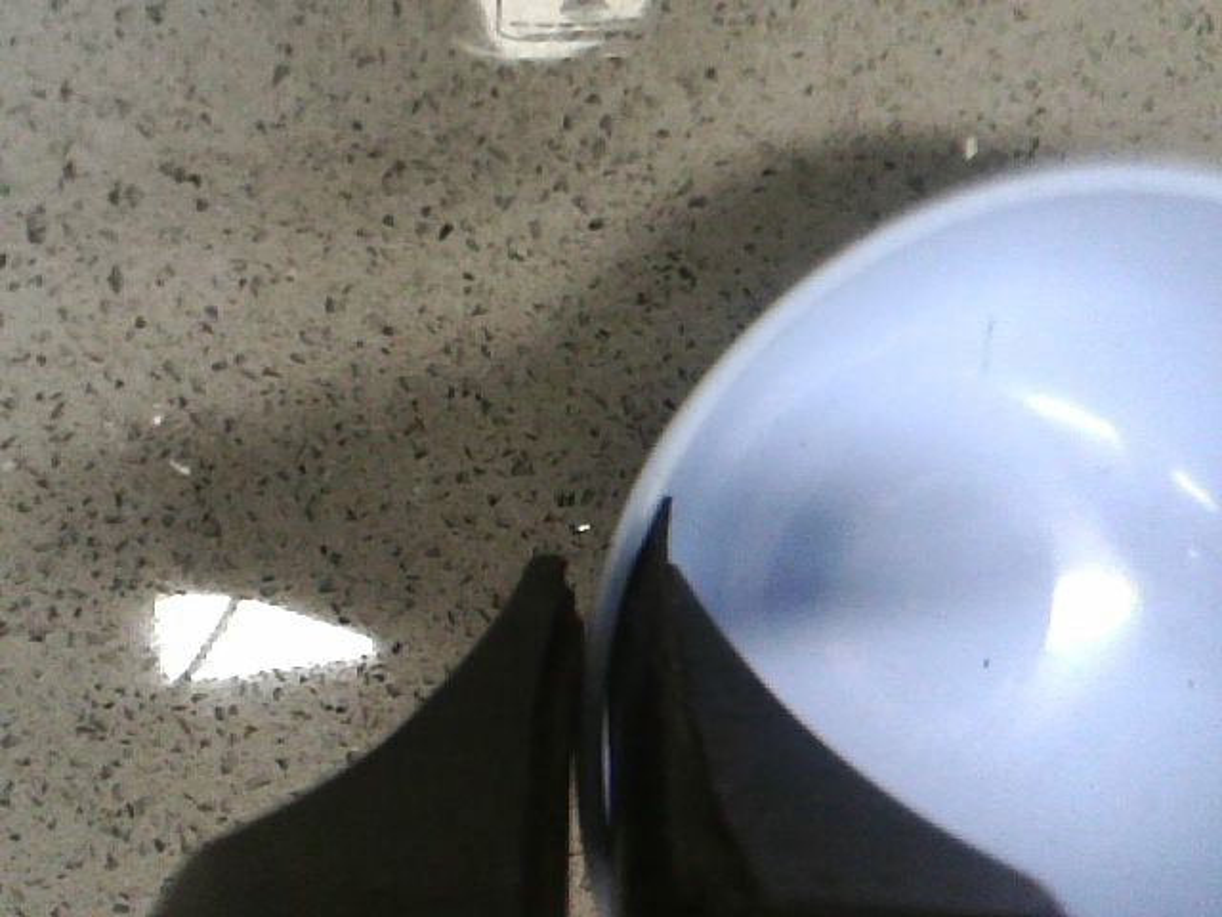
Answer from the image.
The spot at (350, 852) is 102 millimetres above the countertop.
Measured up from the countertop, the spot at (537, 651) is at 68 millimetres.
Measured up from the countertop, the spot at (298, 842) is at 100 millimetres.
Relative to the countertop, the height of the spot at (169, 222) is 0 millimetres.
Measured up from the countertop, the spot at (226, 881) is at 105 millimetres.
